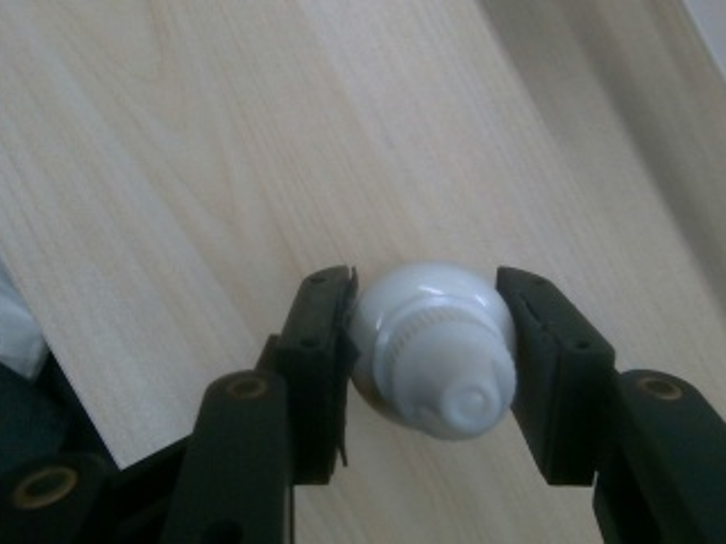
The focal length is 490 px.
Prompt: Give a pixel on the small white bottle, and its distance along the optical axis in cm.
Response: (432, 345), 7.4 centimeters

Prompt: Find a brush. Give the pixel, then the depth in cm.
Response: Not in view

